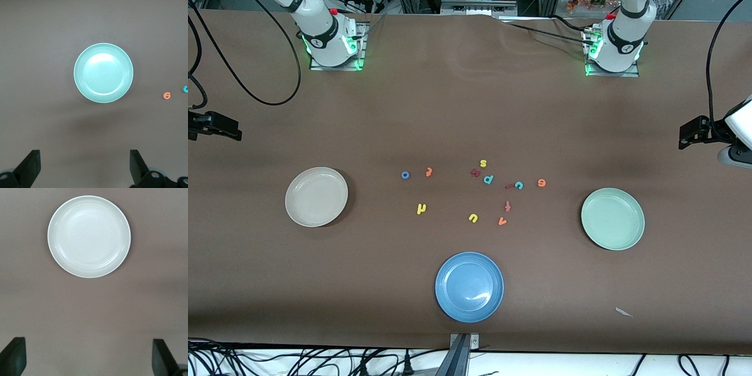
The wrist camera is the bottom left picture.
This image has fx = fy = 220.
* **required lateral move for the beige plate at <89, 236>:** left
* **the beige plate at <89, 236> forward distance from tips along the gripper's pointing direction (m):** 0.385
